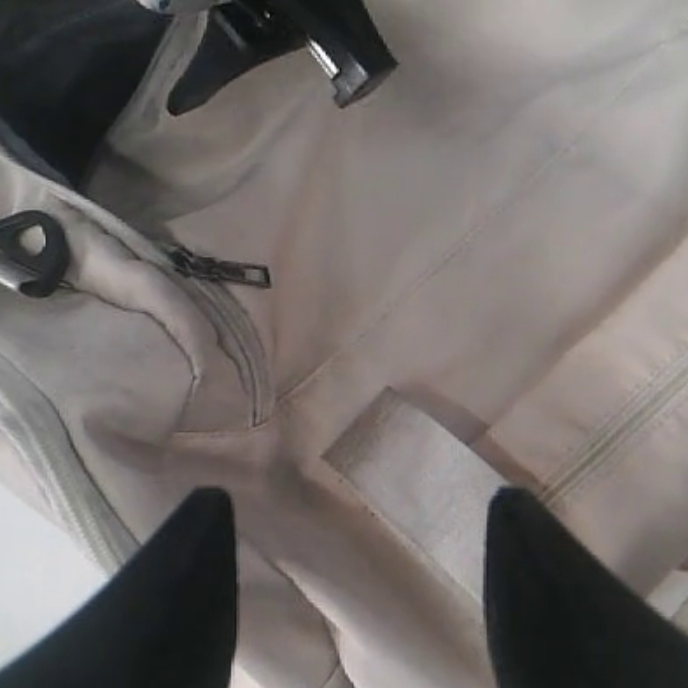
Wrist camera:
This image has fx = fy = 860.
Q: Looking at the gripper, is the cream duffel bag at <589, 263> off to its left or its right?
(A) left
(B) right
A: B
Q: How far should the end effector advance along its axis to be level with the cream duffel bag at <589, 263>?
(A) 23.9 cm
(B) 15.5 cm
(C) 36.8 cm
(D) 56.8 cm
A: A
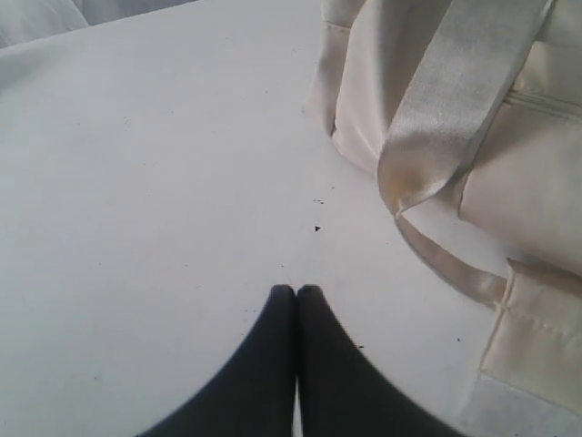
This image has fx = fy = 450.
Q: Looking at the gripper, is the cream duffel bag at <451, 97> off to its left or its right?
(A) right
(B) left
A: A
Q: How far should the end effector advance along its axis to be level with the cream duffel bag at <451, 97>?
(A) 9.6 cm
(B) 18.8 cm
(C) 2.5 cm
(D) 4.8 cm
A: A
